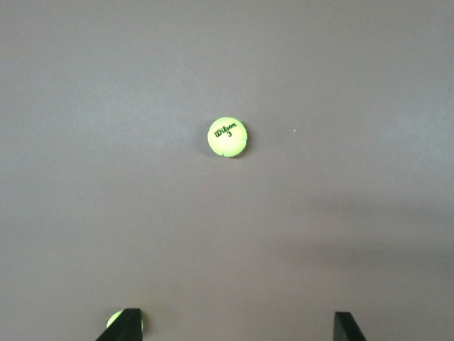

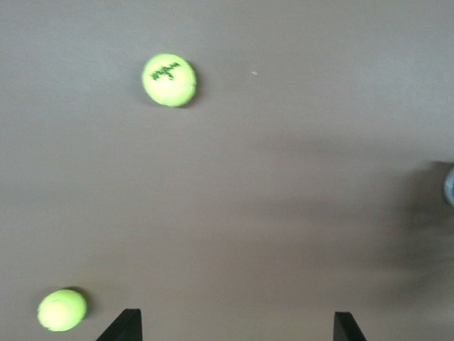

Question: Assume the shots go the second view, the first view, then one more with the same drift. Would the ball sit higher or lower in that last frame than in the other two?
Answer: Lower.

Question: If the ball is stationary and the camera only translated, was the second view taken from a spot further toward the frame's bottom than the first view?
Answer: Yes.

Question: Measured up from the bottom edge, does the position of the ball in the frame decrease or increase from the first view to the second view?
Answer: Increase.

